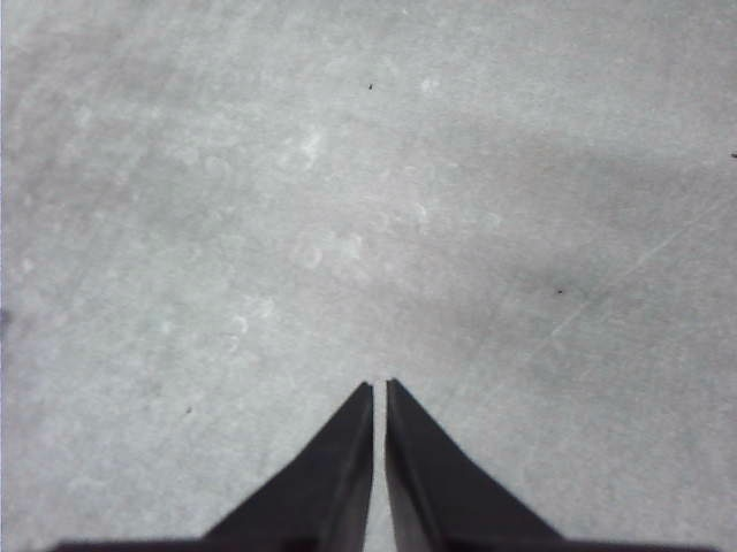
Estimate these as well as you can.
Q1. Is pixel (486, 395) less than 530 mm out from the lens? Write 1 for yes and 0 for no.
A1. 1

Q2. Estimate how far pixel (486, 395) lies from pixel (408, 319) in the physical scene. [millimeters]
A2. around 61 mm

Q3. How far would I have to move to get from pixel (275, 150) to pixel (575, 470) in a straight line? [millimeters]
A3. around 268 mm

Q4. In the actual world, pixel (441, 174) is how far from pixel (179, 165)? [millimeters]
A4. around 187 mm

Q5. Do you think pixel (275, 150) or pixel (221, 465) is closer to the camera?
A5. pixel (221, 465)

